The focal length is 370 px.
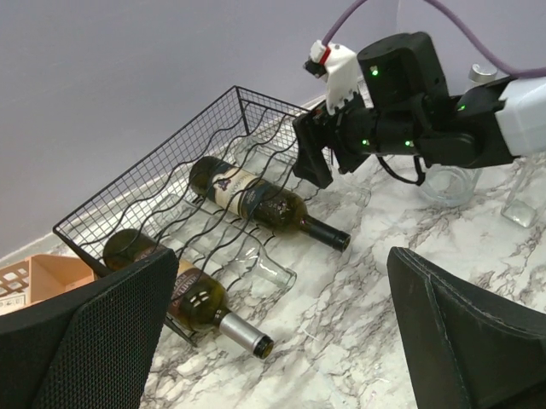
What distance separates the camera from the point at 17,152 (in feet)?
1.90

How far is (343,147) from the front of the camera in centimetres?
46.2

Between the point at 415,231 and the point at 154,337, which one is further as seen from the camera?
the point at 415,231

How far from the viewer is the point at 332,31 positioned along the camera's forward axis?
0.45 m

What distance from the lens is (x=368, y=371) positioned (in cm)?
46.2

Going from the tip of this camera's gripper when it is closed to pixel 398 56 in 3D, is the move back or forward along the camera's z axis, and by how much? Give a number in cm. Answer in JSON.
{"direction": "forward", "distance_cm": 19.0}

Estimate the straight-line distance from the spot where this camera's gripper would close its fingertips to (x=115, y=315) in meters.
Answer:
0.07

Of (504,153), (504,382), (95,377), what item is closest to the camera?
(504,382)

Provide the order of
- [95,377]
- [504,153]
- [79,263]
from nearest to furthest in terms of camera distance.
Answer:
[95,377] < [504,153] < [79,263]

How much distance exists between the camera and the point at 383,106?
0.38 m

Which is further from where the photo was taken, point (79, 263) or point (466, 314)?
point (79, 263)

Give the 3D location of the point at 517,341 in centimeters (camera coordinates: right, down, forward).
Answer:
(4.2, 2.4, 6.0)

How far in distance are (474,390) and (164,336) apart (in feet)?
1.70

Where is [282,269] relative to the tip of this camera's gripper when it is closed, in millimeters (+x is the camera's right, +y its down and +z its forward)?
(13, 80, 423)

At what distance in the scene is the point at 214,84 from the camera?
2.280ft

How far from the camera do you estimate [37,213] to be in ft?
2.14

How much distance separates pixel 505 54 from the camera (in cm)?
68.7

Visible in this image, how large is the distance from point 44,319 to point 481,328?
9.1 cm

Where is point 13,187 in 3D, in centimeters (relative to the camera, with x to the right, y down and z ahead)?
(-40.6, -2.7, 60.4)

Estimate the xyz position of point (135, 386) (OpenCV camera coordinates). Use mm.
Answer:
(-41, 55, 113)

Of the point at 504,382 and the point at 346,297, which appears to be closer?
the point at 504,382

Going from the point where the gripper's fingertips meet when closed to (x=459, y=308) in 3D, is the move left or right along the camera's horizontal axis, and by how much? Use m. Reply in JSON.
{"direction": "right", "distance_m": 0.040}

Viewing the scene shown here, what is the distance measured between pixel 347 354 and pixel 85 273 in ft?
1.37

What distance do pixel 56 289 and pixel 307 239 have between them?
38.4 centimetres

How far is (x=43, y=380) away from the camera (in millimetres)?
74

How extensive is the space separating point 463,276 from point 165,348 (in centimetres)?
44.1

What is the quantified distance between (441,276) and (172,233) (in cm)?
58.7
